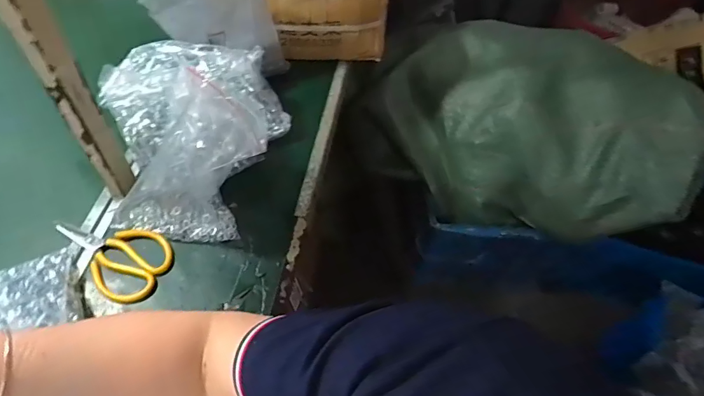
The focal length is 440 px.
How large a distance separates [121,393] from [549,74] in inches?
39.38

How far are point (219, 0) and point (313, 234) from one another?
2.479ft

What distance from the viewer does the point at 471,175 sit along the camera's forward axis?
1.113 m

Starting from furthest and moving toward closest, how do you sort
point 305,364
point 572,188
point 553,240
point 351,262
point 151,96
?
point 351,262 → point 553,240 → point 572,188 → point 151,96 → point 305,364

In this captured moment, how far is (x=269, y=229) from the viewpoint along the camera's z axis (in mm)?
659

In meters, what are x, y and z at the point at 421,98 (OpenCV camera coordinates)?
(0.170, -0.251, 1.120)

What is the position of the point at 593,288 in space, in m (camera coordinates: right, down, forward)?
(0.637, 0.239, 1.270)

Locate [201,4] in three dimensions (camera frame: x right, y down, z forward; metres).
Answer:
(-0.257, -0.332, 0.723)

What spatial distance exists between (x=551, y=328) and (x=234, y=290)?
1.128m

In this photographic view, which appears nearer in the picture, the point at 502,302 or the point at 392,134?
the point at 392,134

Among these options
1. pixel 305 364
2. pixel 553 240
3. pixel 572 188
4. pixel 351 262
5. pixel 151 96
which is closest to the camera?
pixel 305 364

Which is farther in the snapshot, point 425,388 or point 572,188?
point 572,188

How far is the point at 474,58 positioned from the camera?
1012mm

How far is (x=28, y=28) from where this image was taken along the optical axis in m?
0.402

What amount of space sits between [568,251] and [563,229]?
0.076m

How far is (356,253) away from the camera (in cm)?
129.3

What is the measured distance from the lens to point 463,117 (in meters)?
1.064

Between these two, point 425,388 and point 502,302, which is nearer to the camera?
point 425,388

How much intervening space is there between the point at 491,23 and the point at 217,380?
99.2cm

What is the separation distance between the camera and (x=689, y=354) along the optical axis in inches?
44.27

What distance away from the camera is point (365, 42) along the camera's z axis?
33.11 inches

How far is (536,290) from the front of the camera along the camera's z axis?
4.392ft

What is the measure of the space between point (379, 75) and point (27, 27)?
0.838m
